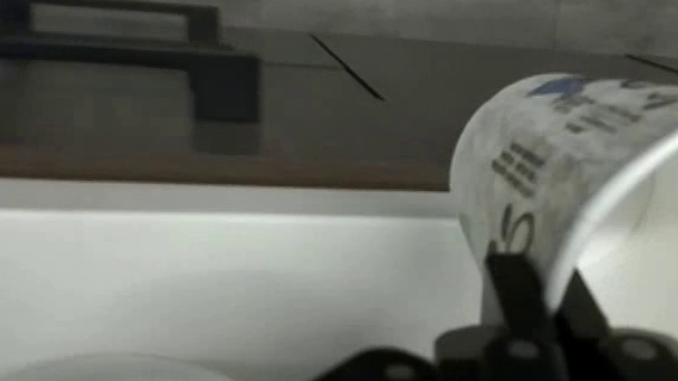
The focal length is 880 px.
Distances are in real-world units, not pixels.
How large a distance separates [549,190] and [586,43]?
1.184 m

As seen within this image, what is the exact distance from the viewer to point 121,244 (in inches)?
13.29

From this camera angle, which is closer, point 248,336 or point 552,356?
point 552,356

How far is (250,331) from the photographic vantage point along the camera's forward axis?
0.358m

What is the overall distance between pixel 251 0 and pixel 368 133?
75.4cm

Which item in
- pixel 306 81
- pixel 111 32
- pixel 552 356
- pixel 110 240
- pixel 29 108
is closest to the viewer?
pixel 552 356

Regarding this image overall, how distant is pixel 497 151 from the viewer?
8.33 inches

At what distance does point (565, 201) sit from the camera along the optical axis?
0.158 metres

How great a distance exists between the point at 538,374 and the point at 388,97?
0.534 meters

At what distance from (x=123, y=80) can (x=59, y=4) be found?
0.506 meters

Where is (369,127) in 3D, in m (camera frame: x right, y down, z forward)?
(0.017, -0.035, 0.487)

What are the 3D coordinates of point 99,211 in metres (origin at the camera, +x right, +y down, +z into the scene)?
(-0.090, 0.008, 0.333)

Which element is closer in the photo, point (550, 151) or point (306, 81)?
point (550, 151)

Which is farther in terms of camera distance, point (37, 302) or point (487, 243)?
point (37, 302)

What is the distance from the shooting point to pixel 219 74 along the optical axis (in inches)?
17.30

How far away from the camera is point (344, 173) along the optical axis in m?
0.391

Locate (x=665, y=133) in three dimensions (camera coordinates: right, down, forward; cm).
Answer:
(5.8, -1.0, 15.5)

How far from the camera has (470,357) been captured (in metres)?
0.131

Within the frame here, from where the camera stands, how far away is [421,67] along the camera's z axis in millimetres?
863

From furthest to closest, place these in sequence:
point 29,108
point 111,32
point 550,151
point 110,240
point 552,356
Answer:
1. point 111,32
2. point 29,108
3. point 110,240
4. point 550,151
5. point 552,356

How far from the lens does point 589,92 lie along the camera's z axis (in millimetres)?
206

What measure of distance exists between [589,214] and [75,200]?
0.239m

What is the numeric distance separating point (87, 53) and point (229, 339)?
16.8 centimetres
